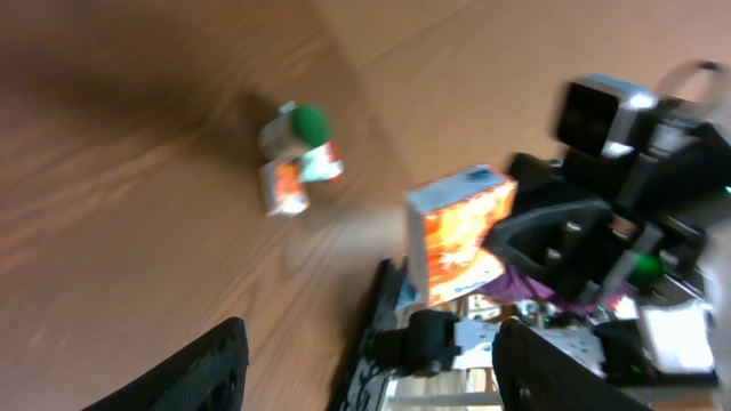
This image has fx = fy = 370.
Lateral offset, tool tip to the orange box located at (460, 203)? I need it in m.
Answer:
0.045 meters to the right
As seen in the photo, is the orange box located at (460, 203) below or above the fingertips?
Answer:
above
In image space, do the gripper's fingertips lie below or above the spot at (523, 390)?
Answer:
above
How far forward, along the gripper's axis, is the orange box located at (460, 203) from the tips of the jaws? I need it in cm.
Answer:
8.8 centimeters
